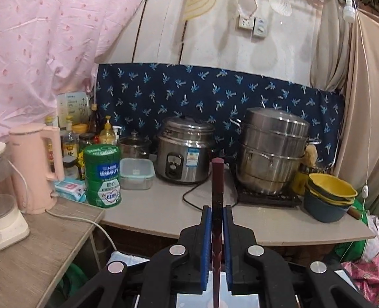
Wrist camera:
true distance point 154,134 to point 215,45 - 61.1 centimetres
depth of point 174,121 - 82.0 centimetres
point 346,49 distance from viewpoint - 77.1 centimetres
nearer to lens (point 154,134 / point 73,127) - point 73,127
